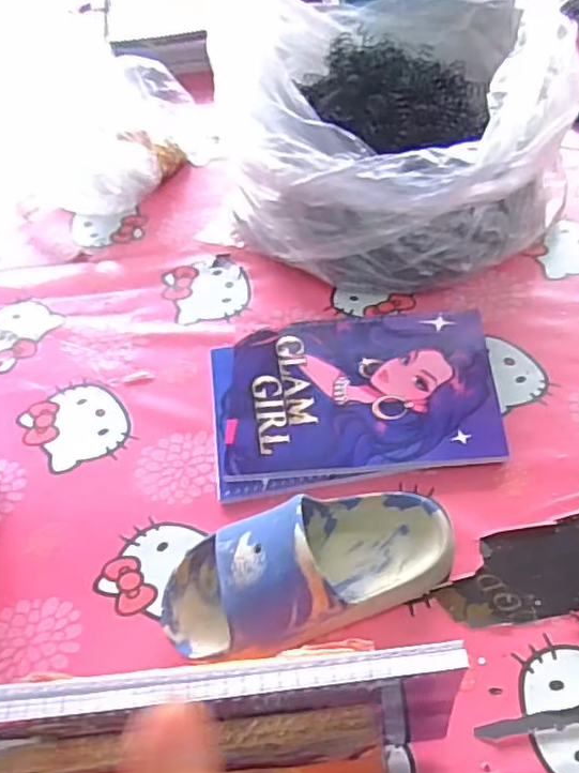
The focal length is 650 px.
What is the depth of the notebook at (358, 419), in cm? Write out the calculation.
Opposite edges: (214, 420), (493, 378)
True size ≈ 21.2 cm
Size in pixels = √((493 − 214)² + (420 − 378)²) = 282 px
Distance from the camera = focal length × true size / size in pixels = 650 × 21.2 / 282 = 48.9 cm
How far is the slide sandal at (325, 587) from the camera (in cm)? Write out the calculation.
Opposite edges: (161, 623), (445, 510)
True size ≈ 18.3 cm
Size in pixels = √((445 − 161)² + (623 − 510)²) = 306 px
Distance from the camera = focal length × true size / size in pixels = 650 × 18.3 / 306 = 38.9 cm
